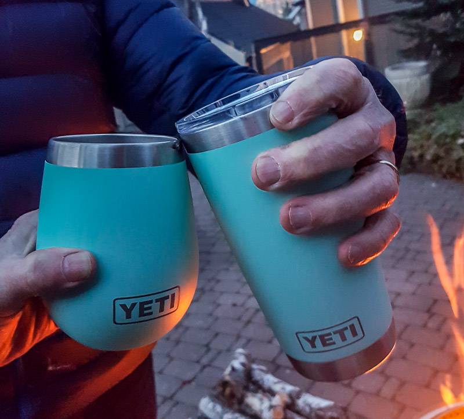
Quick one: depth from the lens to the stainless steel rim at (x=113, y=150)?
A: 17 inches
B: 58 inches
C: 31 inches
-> A: 17 inches
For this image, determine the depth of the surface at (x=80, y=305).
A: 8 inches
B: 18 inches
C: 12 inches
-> B: 18 inches
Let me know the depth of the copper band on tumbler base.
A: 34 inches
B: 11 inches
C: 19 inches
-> C: 19 inches
